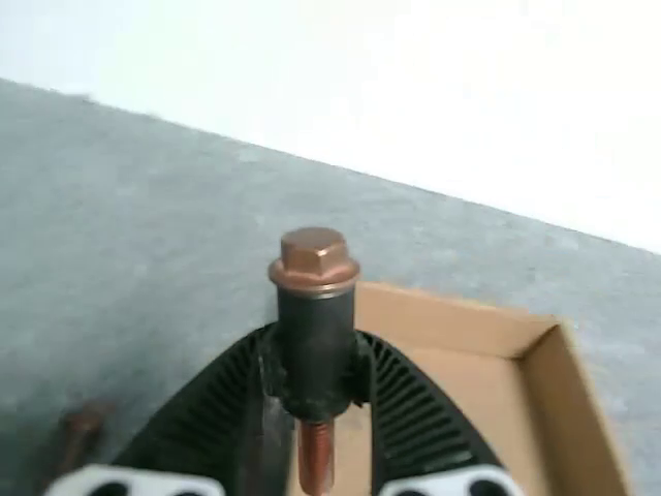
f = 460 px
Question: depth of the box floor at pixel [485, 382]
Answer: About 282 mm

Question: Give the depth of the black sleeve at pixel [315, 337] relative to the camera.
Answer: About 101 mm

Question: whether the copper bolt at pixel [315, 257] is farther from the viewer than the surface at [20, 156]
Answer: No

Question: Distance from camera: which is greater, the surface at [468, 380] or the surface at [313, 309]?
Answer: The surface at [468, 380]

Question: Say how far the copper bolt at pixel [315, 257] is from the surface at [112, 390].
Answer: About 186 mm

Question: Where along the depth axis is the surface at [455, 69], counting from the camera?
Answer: About 367 mm

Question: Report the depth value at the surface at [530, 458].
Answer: About 250 mm

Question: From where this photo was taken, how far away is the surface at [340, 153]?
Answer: About 419 mm

